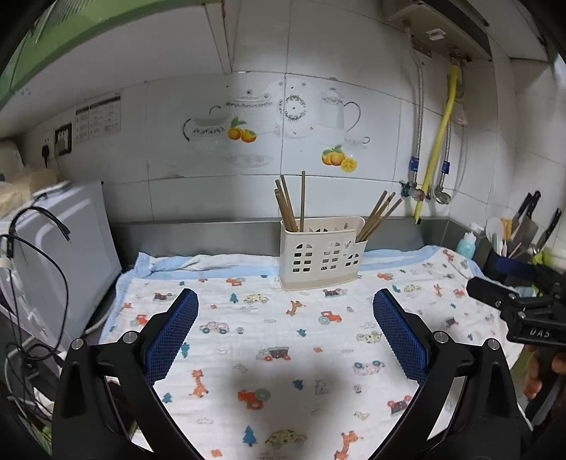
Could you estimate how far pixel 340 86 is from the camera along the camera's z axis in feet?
1.44

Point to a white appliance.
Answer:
(64, 248)

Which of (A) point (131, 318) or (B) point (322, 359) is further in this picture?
(A) point (131, 318)

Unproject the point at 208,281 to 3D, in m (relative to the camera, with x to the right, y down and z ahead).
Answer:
(-0.178, 0.119, 0.470)

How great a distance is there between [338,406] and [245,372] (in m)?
0.15

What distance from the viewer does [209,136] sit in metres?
0.44

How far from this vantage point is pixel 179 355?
28.1 cm

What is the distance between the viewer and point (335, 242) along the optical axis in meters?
0.43

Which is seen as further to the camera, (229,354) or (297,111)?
(297,111)

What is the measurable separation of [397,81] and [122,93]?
0.72 metres

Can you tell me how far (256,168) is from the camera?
0.49 m

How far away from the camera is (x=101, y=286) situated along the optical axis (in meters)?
0.34

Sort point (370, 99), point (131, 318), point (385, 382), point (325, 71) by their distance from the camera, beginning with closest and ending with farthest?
point (385, 382) → point (131, 318) → point (325, 71) → point (370, 99)

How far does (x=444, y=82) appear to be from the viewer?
17.89 inches

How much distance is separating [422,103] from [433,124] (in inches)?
4.80

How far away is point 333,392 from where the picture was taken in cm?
24.5

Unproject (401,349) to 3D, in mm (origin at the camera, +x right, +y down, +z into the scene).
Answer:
(50, 52, 74)

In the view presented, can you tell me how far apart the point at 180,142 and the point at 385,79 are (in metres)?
0.55
